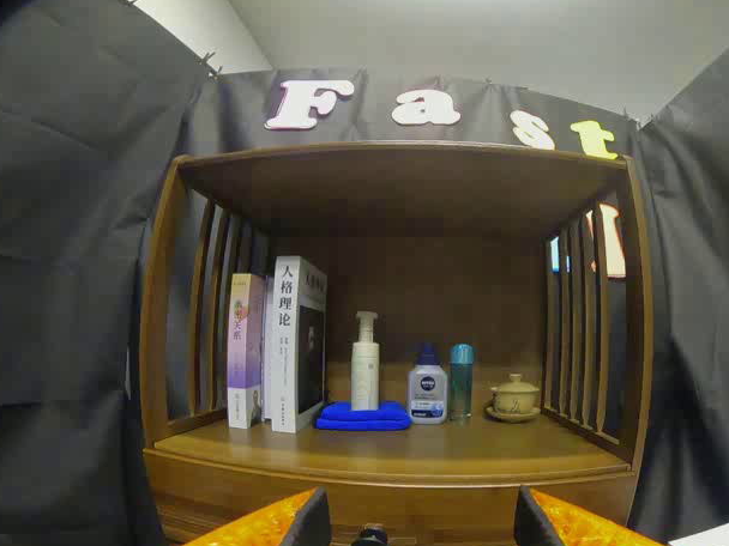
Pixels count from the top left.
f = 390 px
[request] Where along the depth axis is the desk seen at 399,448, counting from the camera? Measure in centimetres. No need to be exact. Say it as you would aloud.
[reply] Forty-two centimetres.
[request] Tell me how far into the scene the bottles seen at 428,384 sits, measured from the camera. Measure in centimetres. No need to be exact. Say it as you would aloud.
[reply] Fifty-six centimetres.
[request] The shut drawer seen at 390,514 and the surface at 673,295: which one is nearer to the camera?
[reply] The shut drawer seen at 390,514.
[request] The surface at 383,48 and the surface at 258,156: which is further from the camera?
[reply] The surface at 383,48.
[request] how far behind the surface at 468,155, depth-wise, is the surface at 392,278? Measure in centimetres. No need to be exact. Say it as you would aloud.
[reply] Thirty-one centimetres.
